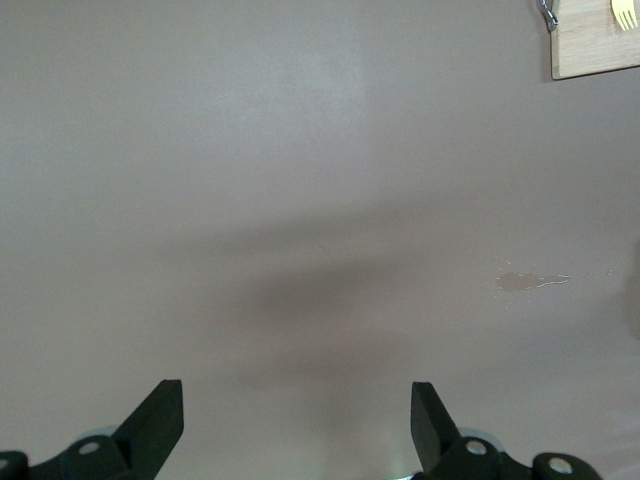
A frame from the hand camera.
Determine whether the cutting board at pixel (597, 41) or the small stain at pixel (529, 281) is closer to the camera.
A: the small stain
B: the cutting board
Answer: B: the cutting board
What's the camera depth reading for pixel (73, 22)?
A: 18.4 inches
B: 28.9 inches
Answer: A: 18.4 inches
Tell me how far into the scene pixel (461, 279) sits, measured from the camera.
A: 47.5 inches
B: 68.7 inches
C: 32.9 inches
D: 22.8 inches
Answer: D: 22.8 inches
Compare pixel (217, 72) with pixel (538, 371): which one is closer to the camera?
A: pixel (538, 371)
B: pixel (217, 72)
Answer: B: pixel (217, 72)
